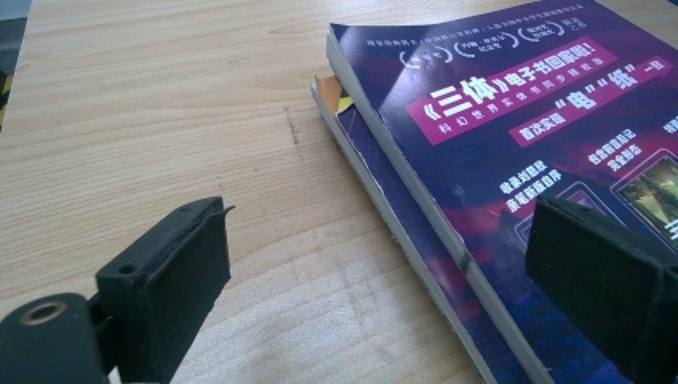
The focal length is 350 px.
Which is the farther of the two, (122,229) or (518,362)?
(122,229)

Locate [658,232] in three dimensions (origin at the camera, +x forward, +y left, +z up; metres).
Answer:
(0.123, -0.114, -0.014)

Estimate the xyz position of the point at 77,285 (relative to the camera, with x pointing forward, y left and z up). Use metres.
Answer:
(0.142, 0.108, -0.039)

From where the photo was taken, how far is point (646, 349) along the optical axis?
6.2 cm

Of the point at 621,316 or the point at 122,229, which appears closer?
the point at 621,316

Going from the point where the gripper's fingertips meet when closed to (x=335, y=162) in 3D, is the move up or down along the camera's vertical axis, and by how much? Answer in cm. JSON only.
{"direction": "up", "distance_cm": 2.3}

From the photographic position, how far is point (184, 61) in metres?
0.226

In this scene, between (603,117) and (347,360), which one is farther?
(603,117)

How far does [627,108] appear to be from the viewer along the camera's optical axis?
0.165 metres

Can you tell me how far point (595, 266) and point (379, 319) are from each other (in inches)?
3.26

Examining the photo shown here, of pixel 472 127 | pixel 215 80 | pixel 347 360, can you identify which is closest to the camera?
pixel 347 360

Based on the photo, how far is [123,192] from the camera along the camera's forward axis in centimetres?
16.8

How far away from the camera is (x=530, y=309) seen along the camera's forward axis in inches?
4.19

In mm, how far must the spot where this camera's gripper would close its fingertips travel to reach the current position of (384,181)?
32

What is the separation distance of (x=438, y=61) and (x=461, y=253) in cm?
10.5

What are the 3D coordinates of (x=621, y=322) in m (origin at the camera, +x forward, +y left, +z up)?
(0.066, -0.054, -0.025)

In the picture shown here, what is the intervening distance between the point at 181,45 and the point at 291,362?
215 millimetres

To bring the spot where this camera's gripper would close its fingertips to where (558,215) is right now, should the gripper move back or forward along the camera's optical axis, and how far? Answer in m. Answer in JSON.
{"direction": "back", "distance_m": 0.033}

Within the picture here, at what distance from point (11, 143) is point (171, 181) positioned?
0.095 meters

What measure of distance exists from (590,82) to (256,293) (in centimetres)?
19.1

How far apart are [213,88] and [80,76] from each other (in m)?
0.086

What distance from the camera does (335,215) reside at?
0.163 meters

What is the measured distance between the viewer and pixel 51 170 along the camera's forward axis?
17.5cm

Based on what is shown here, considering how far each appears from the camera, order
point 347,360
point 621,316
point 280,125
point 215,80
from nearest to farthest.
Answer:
point 621,316, point 347,360, point 280,125, point 215,80

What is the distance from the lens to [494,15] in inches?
8.11

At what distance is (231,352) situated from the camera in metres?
0.129

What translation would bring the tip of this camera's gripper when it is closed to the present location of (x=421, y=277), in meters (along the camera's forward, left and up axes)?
(0.015, -0.021, -0.024)
